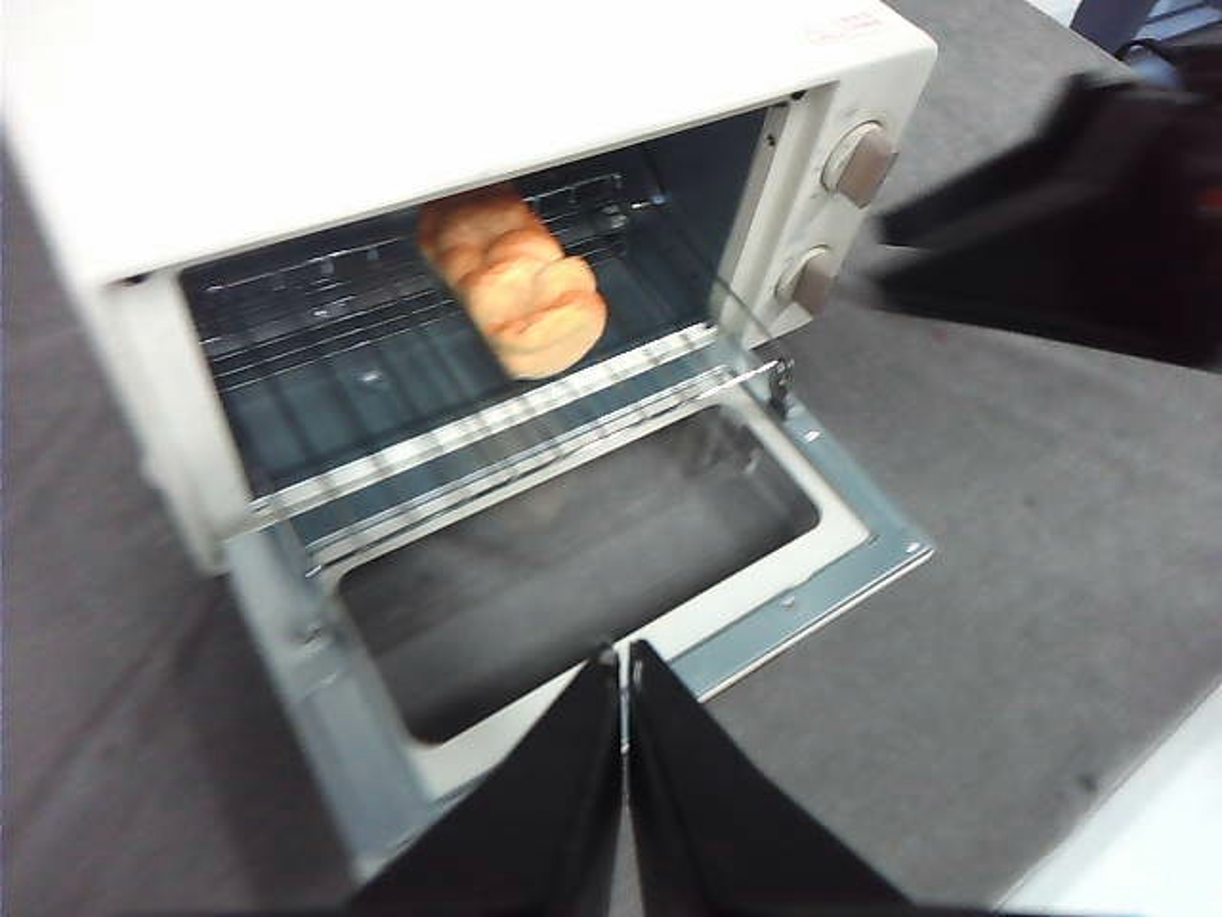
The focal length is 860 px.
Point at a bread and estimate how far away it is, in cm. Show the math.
Pixel: (512, 285)
Edge pixels: (464, 310), (559, 242)
Span in the image = √((559 - 464)² + (310 - 242)²) = 117 px
Actual span ≈ 5.3 cm
Depth = focal length × actual span / span in the image = 860 × 5.3 / 117 = 39.0 cm
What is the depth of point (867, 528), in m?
0.430
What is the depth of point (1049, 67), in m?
0.840
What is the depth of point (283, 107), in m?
0.289
